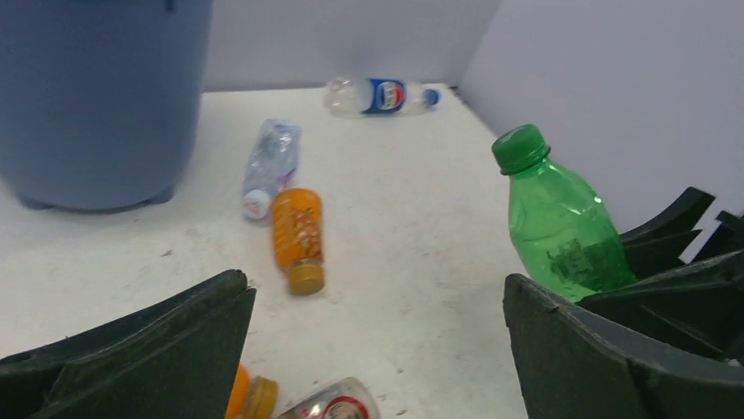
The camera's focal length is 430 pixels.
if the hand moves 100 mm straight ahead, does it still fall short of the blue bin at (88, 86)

Yes

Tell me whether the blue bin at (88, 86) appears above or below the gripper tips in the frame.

The blue bin at (88, 86) appears above the gripper tips in the frame.

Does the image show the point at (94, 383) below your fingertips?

Yes.

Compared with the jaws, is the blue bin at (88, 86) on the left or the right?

Pretty sure it's left.

